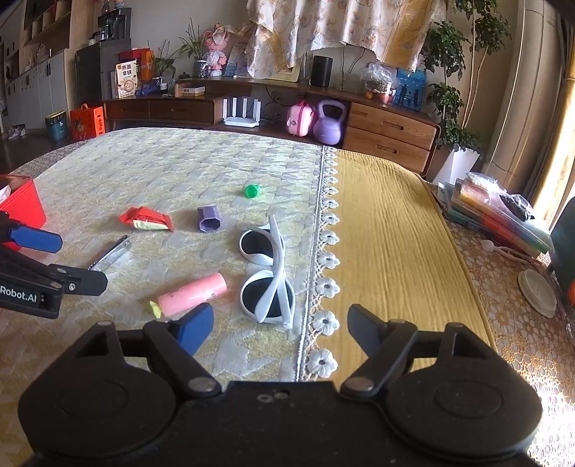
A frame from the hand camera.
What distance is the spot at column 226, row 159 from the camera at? 1.3 feet
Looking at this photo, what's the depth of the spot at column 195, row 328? 0.3 feet
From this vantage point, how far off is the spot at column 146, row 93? 5.4 feet
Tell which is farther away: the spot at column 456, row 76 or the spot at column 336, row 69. the spot at column 336, row 69
